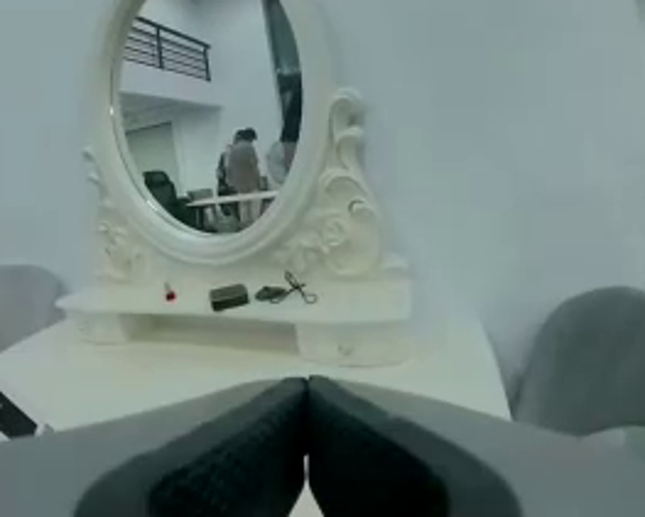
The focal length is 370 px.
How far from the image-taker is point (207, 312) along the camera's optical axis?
62.1 centimetres

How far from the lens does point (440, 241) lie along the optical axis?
0.628m

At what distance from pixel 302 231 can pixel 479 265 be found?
1.038 ft

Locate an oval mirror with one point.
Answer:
(221, 91)

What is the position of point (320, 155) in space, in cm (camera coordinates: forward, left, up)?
(60.3, 0.4, 17.2)

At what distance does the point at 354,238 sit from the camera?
633 mm

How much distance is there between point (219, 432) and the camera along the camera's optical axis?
0.075m

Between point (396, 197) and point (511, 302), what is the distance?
28.2cm

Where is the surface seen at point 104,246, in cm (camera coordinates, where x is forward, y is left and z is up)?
(78.6, 50.6, 1.7)

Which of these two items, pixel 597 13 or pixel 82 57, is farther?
pixel 82 57

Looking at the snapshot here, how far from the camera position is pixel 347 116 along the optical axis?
57.9cm

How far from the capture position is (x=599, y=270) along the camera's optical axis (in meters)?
0.582

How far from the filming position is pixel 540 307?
0.623 meters

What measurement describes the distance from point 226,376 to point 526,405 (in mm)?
505

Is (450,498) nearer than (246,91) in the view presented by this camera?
Yes

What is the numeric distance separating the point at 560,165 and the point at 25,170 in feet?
4.176

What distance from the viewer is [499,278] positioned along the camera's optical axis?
625 millimetres

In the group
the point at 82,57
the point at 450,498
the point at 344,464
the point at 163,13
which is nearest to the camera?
the point at 450,498
